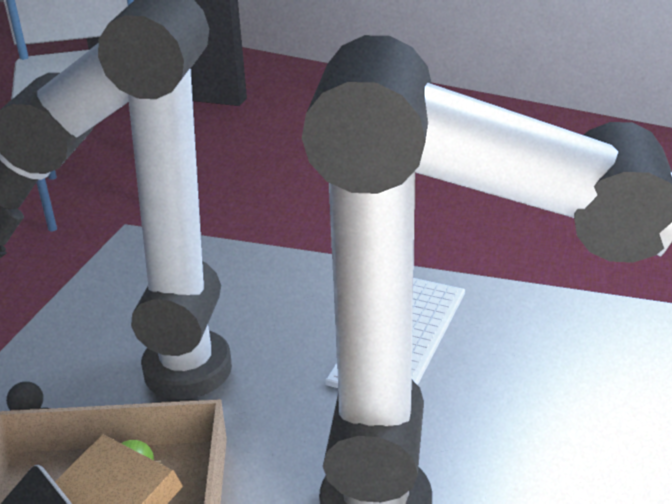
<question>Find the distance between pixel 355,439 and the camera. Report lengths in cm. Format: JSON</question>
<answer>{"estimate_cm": 95.4}</answer>
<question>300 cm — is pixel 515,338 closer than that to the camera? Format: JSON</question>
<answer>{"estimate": true}</answer>
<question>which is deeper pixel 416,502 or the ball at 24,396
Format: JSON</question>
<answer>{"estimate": "ball at 24,396"}</answer>
